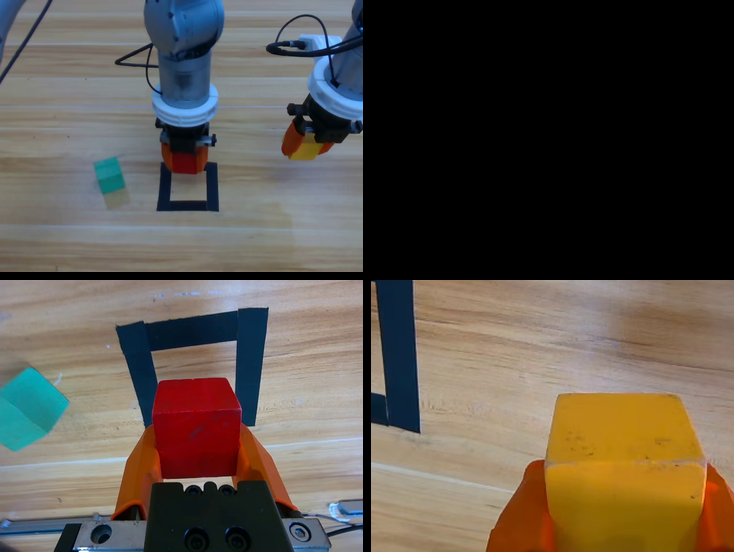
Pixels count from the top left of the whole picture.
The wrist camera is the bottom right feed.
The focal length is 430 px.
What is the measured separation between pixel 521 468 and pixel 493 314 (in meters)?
0.09

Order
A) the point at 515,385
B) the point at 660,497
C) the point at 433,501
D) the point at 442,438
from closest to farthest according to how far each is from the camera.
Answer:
1. the point at 660,497
2. the point at 515,385
3. the point at 442,438
4. the point at 433,501

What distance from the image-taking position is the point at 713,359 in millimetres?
205

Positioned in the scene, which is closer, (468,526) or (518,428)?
(518,428)

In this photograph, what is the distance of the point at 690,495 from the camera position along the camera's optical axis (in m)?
0.11

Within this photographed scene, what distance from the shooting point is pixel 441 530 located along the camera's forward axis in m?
0.29

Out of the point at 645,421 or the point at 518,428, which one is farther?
the point at 518,428

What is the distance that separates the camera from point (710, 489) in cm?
11.8

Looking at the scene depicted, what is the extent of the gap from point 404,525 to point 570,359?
169 mm

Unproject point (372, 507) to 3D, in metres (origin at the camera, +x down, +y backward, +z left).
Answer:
(0.062, -0.298, 0.121)

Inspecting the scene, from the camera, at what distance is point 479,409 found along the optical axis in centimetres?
24.8

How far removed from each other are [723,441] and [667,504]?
12.6cm

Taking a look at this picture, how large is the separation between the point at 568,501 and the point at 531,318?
0.423 feet

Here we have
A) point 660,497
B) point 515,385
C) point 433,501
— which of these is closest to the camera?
point 660,497

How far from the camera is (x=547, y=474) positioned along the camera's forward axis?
110mm

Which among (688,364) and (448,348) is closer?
(688,364)

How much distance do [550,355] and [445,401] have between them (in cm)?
6.8

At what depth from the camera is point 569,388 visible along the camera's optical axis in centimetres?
23.0

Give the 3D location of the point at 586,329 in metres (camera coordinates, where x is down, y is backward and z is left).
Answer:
(-0.043, -0.215, -0.017)

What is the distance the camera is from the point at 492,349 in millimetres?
232

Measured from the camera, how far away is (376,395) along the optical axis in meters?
0.26

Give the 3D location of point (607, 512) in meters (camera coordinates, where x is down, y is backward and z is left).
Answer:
(0.026, -0.114, -0.015)
